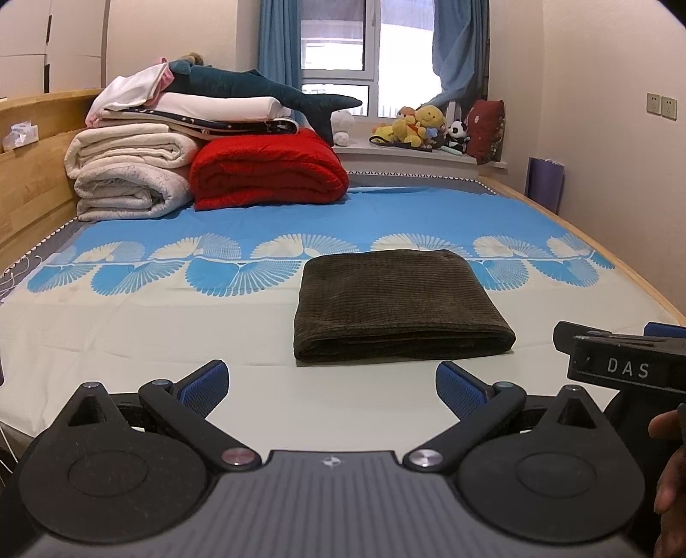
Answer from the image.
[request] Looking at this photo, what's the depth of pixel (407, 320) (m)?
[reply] Roughly 0.472 metres.
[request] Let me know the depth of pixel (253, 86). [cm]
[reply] Roughly 110.5 centimetres.
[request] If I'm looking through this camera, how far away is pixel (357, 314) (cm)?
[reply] Roughly 49.9 centimetres.
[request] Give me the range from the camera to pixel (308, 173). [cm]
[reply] Roughly 107.9 centimetres.
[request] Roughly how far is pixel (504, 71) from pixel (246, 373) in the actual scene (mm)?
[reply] Roughly 2033 millimetres.
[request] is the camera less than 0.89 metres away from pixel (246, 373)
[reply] Yes.
